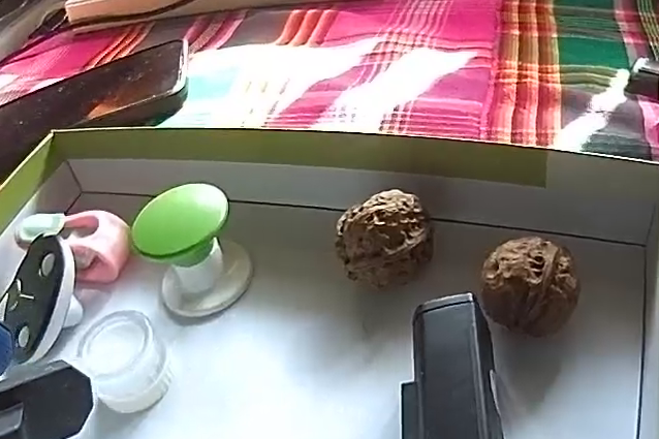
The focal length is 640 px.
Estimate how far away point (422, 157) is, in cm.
19.9
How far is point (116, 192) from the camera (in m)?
0.247
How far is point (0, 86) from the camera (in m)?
0.365
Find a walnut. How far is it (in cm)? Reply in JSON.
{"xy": [528, 280], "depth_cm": 16.9}
